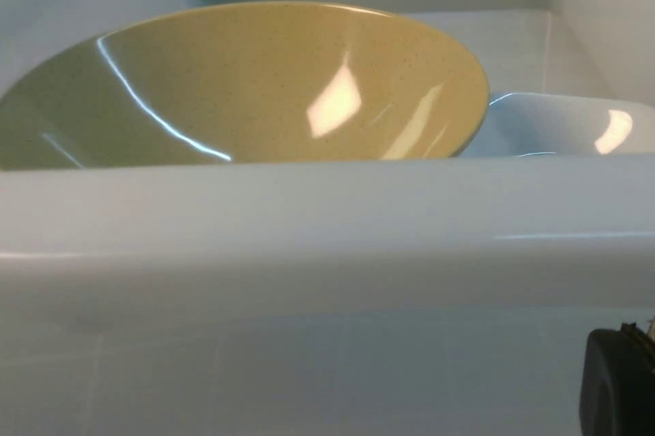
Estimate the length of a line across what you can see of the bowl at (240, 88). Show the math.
Physical span: about 21.7 cm
Edge pixels: (7, 90), (486, 76)
Span in the image = sqrt((486 - 7)^2 + (90 - 76)^2) = 479 px
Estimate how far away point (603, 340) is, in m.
0.110
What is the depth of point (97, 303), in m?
0.128
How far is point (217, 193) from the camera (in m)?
0.133
